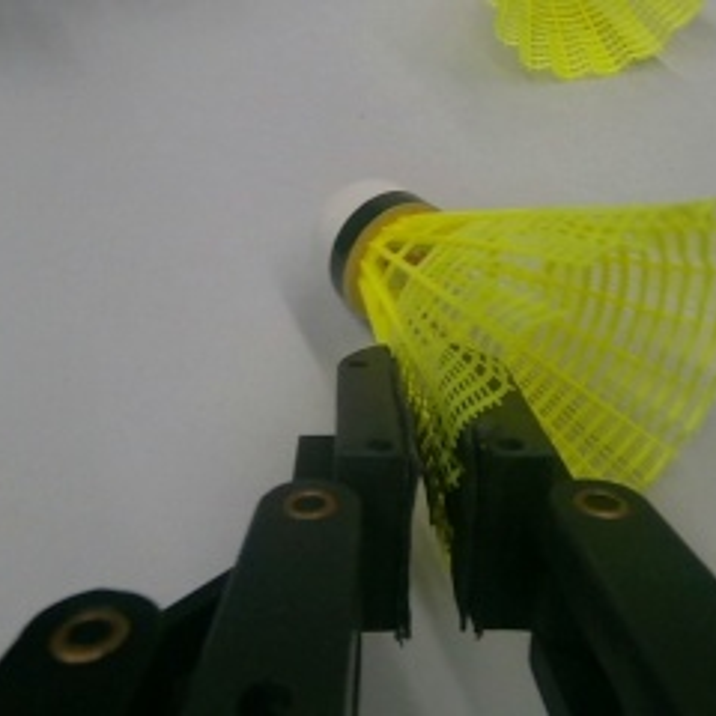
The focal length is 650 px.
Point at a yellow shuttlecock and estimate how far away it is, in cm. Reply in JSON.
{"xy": [577, 37], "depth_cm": 18.7}
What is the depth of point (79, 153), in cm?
18.1
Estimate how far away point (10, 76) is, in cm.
20.3
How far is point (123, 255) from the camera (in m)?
0.160
